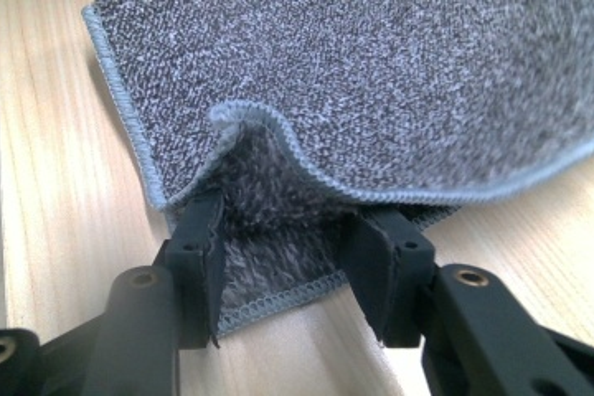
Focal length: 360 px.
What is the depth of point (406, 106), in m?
0.114
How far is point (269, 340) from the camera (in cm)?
10.0
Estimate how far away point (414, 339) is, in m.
0.072
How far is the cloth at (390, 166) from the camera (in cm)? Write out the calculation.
True span ≈ 13.9 cm
Endpoints: (141, 166), (568, 166)
Span in the image = 568 − 141 = 427 px
Distance = focal length × true span ÷ span in the image = 360 × 13.9 ÷ 427 = 11.7 cm
